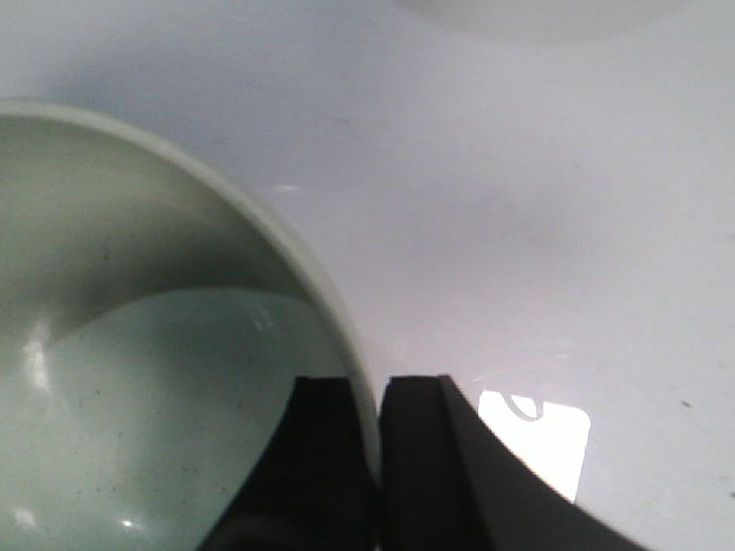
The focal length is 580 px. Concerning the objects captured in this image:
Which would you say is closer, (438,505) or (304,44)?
(438,505)

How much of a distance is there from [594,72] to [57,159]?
6.40 inches

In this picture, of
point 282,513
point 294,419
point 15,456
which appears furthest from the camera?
point 15,456

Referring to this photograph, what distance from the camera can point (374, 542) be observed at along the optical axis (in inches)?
2.97

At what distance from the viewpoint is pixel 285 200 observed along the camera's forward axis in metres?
0.205

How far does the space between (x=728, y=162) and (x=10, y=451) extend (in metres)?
0.230

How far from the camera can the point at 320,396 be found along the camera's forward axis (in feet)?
0.344

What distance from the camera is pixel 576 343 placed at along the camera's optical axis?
19.9cm

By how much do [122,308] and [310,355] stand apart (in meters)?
0.055

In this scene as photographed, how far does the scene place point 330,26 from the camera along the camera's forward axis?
199 mm

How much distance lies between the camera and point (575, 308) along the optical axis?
0.198 m

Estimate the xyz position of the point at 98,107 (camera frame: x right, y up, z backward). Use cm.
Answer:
(-9.7, 6.1, -21.0)

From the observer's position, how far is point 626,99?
192 millimetres

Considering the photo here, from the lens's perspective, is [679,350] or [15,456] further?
[679,350]

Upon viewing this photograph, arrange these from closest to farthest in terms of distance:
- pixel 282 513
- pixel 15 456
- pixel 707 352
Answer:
pixel 282 513, pixel 15 456, pixel 707 352

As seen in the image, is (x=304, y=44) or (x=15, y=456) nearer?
(x=15, y=456)

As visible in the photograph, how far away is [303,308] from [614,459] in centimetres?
11.9

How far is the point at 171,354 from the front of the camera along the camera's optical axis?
0.548ft

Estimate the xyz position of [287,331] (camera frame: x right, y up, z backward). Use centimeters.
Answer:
(-2.3, -1.6, -16.8)

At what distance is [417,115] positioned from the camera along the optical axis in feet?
0.650

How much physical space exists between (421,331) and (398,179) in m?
0.053

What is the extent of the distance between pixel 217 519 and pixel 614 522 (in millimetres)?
133

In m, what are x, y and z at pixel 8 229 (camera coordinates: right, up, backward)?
(-0.091, 0.012, -0.148)
